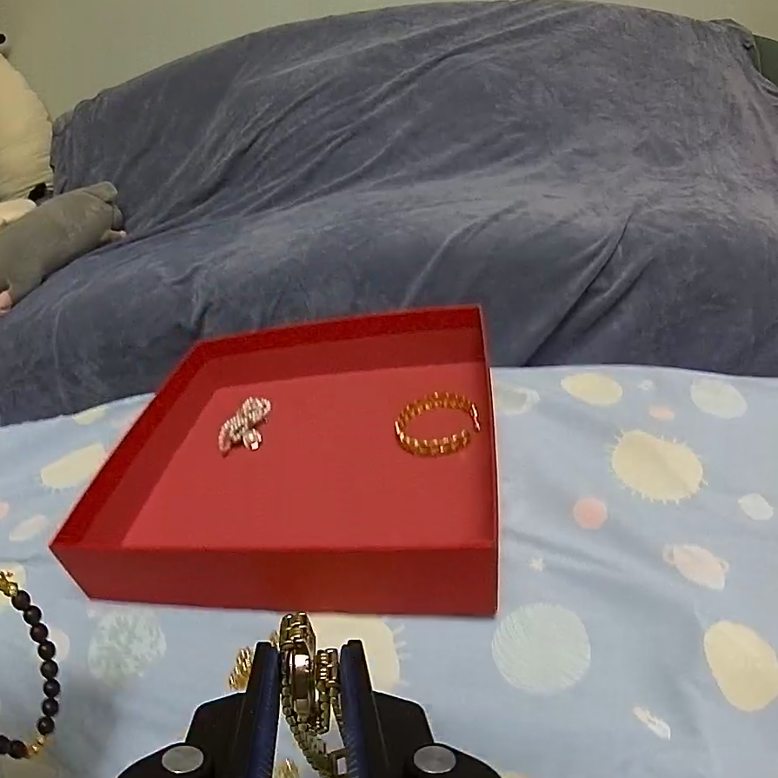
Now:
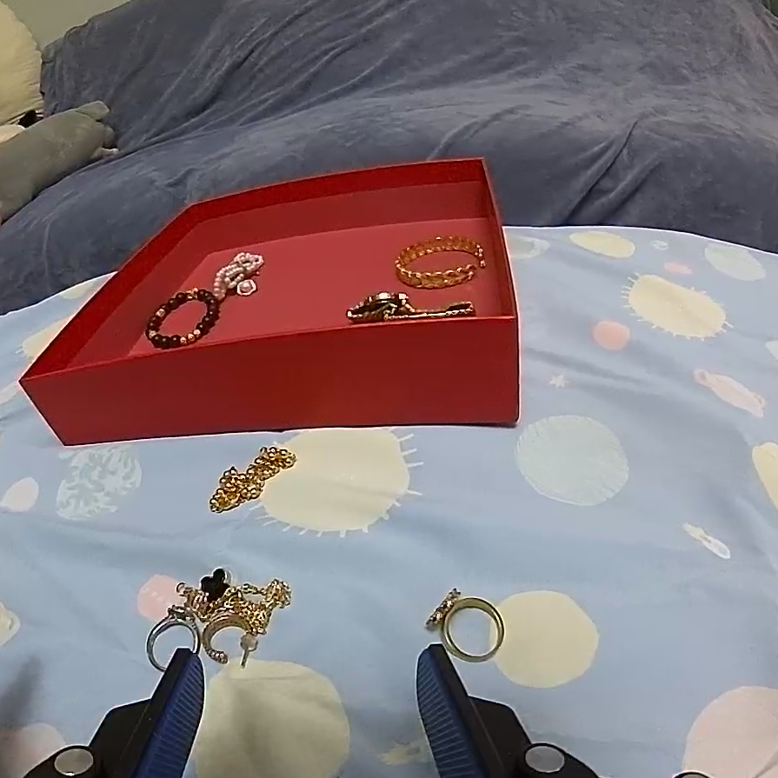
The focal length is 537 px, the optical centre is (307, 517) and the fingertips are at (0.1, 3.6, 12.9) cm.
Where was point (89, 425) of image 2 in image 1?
[113, 588]
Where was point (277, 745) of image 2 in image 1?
out of view
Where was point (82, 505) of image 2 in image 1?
[112, 667]
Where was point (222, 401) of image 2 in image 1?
[237, 588]
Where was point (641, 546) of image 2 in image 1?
[592, 731]
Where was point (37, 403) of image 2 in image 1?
[64, 564]
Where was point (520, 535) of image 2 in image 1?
[489, 724]
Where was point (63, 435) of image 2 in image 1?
[89, 592]
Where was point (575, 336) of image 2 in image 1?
[555, 515]
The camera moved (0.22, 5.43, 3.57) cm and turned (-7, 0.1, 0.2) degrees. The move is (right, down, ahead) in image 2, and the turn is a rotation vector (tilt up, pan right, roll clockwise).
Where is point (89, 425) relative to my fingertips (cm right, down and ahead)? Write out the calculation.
In image 1: (113, 588)
Lens distortion: too large to triangulate
Depth ~ 25.9 cm
Right of the camera ~ -11.3 cm
Down from the camera ~ -4.8 cm
From the fingertips = (right, down, depth) - fingertips = (-11.3, -4.8, 25.9) - (0.1, 3.6, 12.9) = (-11.4, -8.4, 13.0) cm
Between the fingers? no
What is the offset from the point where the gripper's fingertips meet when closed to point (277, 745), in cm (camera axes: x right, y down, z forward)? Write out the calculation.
In image 1: out of view, so can't triangulate
Depth ~ 14.8 cm
Right of the camera ~ -0.9 cm
Down from the camera ~ 6.7 cm
From the fingertips = (right, down, depth) - fingertips = (-0.9, 6.7, 14.8) - (0.1, 3.6, 12.9) = (-1.0, 3.1, 1.9) cm
Between the fingers? no
